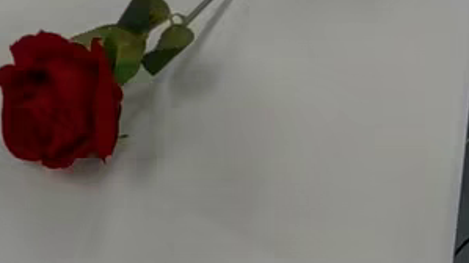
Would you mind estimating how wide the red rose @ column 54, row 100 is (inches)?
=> Best guess: 2.7 inches.
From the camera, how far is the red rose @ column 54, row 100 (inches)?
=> I'd say 13.3 inches.
